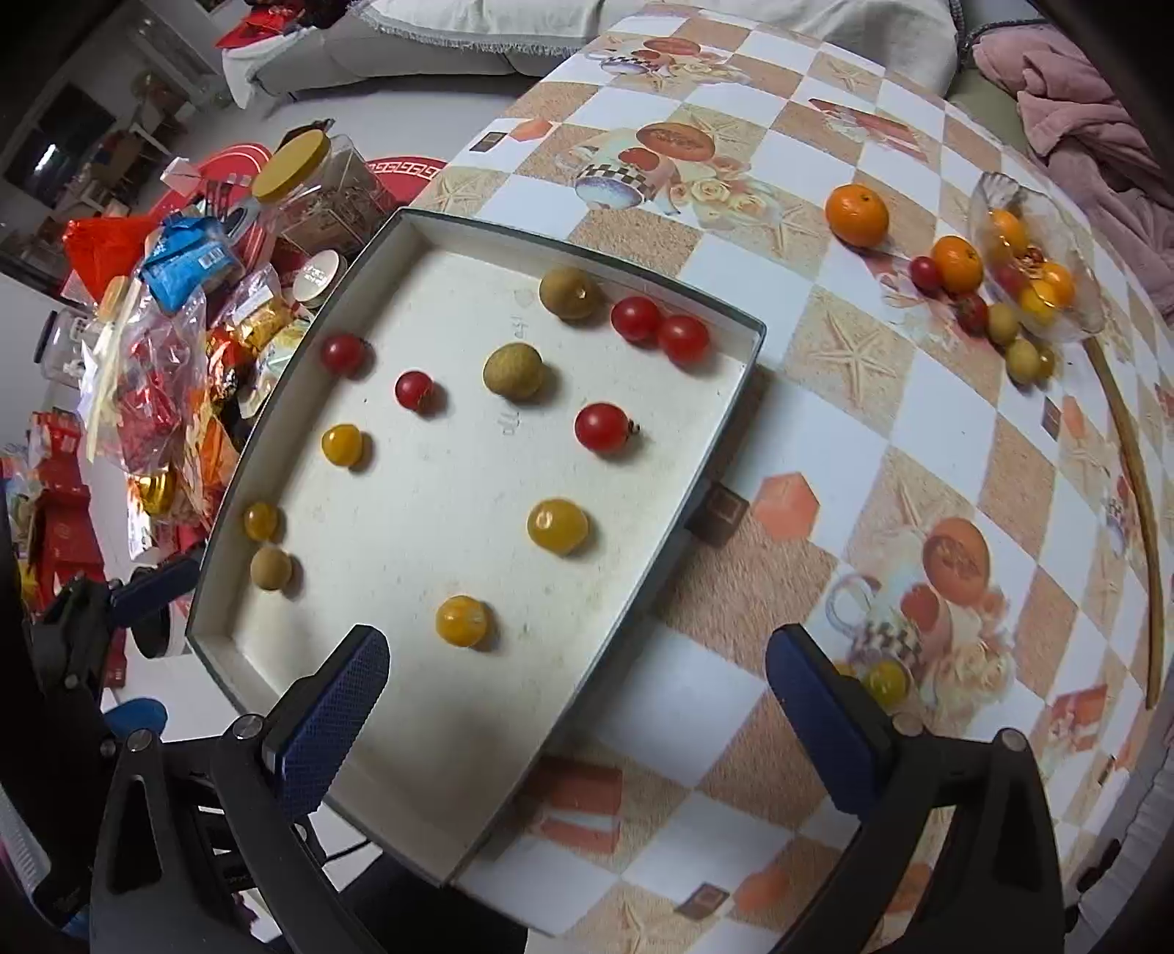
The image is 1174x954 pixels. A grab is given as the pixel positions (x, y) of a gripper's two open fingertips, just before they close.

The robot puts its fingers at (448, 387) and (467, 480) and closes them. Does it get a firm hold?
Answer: No

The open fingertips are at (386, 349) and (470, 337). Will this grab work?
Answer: No

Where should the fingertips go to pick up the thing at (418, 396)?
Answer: [[397, 429], [446, 364]]

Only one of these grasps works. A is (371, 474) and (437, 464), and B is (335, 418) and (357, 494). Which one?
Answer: B

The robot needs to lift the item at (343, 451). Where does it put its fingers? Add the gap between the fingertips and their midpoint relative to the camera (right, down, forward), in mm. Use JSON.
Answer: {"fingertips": [[337, 487], [368, 409]], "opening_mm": 44, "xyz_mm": [-116, -27, 213]}

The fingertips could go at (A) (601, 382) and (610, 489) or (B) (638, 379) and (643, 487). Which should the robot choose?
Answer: A

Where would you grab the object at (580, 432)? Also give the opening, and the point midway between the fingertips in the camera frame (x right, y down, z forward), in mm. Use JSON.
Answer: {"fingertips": [[605, 390], [605, 481]], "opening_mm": 41, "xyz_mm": [13, -29, 193]}

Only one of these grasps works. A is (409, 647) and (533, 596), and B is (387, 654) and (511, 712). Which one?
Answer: A

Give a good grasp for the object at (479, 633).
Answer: [[453, 572], [481, 666]]

